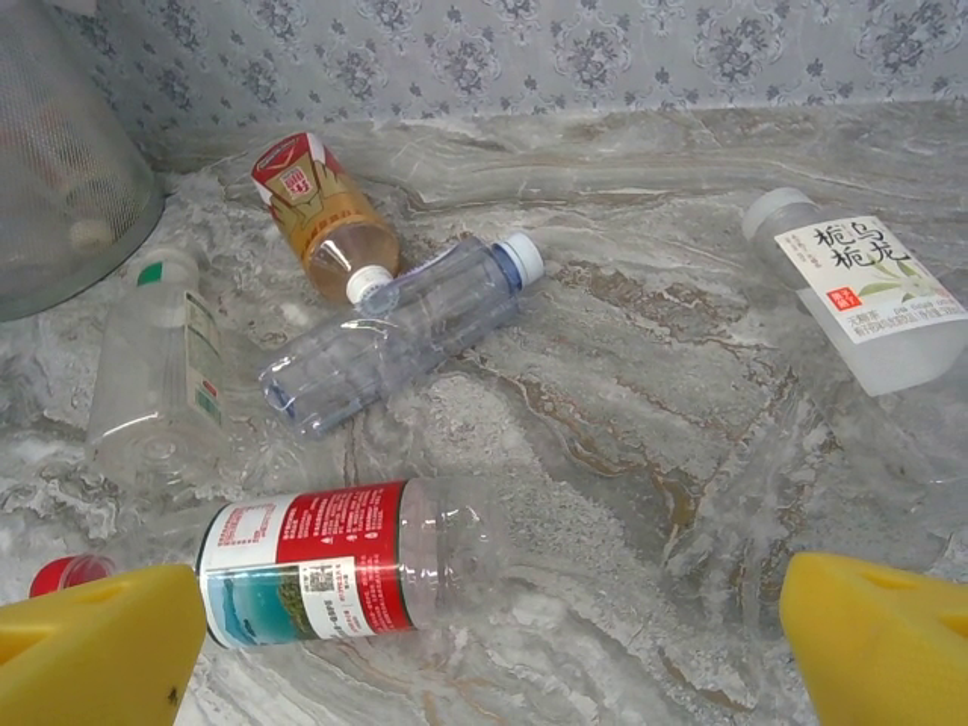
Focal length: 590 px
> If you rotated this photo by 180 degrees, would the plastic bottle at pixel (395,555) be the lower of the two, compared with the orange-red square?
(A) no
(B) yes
A
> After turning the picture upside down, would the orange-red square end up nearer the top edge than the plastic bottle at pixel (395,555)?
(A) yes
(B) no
B
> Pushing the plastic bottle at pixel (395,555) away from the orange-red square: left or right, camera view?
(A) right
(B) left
B
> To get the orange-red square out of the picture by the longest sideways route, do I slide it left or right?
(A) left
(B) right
A
